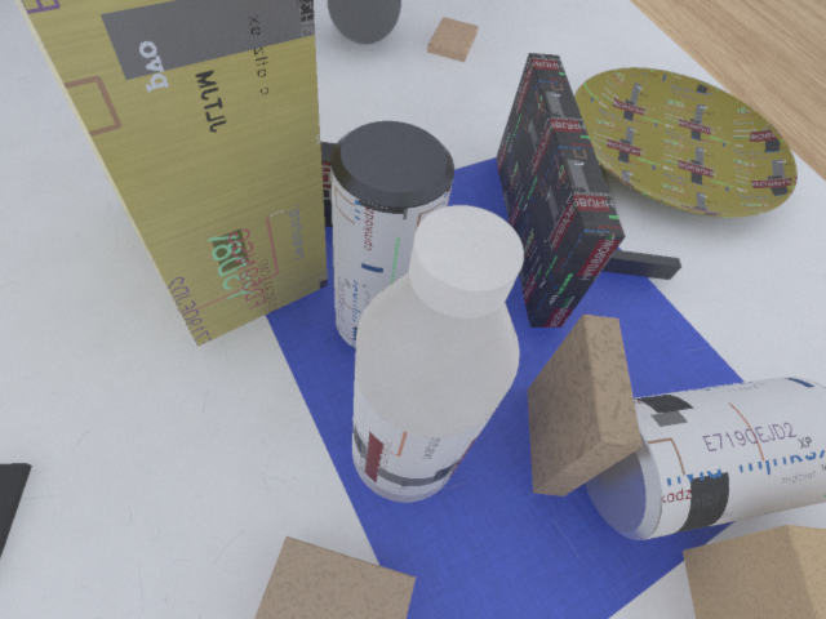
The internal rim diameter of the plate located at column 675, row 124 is 7.8 inches.
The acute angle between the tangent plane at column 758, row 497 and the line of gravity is 36°.
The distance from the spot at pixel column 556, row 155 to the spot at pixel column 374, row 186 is 5.7 inches.
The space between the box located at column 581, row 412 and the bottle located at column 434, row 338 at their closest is 1.7 inches.
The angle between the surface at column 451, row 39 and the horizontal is 0°.
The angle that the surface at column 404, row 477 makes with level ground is 90°.
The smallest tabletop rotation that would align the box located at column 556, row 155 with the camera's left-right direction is 87°.
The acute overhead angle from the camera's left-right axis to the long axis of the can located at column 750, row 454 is 11°.
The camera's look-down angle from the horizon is 56°.
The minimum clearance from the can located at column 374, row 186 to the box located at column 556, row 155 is 2.9 inches.
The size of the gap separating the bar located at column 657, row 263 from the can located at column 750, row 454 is 3.9 inches.
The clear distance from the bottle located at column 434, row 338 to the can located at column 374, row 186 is 1.1 inches.
